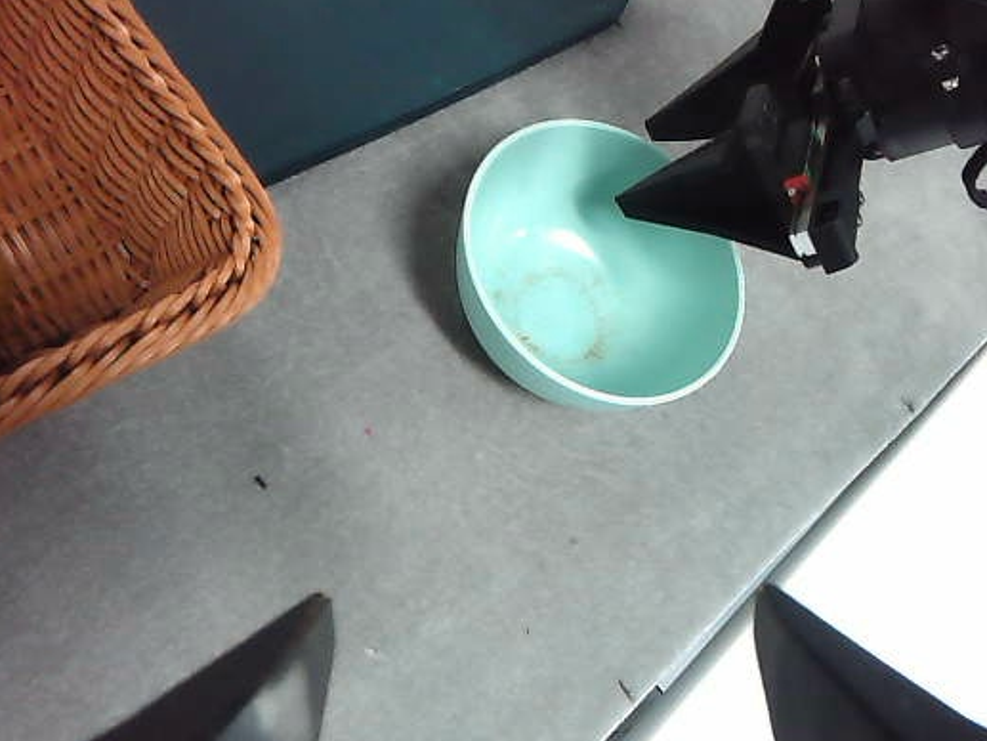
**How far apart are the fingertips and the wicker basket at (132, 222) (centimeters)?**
24.3 cm.

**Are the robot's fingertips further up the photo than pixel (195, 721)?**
Yes.

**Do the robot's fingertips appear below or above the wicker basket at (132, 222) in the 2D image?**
Below.

